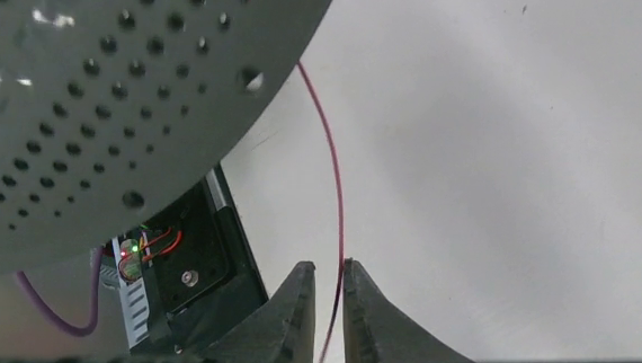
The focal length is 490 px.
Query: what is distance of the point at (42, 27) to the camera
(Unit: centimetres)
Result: Looks like 6.4 cm.
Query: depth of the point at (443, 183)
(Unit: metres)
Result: Close to 0.330 m.
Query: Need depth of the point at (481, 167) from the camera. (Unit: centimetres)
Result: About 32.2 cm.
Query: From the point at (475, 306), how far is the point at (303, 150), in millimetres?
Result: It comes to 185 mm.
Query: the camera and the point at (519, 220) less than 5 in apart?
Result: No
